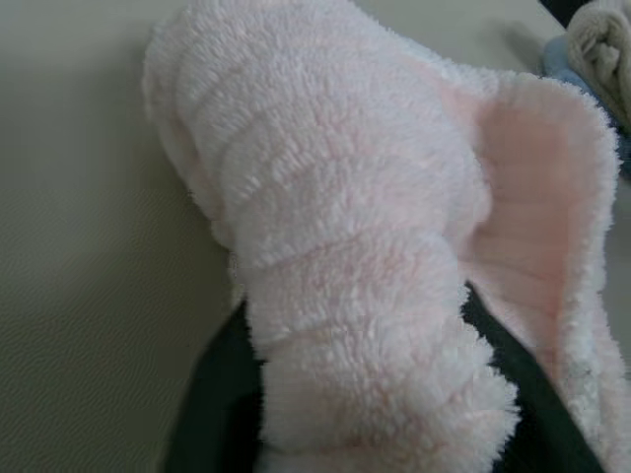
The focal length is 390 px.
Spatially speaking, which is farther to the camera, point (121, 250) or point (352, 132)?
point (121, 250)

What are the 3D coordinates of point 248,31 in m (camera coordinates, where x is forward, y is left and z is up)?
(0.075, 0.013, 0.040)

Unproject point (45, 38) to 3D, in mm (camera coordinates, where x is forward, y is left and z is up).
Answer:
(119, 84, 62)

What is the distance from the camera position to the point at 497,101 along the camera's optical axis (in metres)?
0.117

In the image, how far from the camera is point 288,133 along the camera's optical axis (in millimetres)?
65

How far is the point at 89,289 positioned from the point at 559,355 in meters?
0.109

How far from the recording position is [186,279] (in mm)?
101

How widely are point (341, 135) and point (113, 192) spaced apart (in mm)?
71

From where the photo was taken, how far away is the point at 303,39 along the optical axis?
0.074 metres

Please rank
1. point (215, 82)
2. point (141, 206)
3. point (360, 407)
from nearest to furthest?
1. point (360, 407)
2. point (215, 82)
3. point (141, 206)

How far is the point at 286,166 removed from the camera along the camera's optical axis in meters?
0.064

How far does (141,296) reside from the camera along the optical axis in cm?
9.6

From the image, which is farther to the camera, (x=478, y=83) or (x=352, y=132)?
(x=478, y=83)

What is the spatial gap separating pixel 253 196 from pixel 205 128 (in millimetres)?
23

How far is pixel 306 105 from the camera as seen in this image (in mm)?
67

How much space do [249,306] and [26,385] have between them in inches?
2.16

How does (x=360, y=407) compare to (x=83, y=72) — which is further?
(x=83, y=72)

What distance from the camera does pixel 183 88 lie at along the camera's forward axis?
0.272ft

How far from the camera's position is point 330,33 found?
0.077 m

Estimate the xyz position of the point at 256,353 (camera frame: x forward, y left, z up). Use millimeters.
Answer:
(61, 9, -18)

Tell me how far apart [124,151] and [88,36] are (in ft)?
0.164

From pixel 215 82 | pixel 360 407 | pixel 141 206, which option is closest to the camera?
pixel 360 407

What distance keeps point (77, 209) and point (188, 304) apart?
0.038m
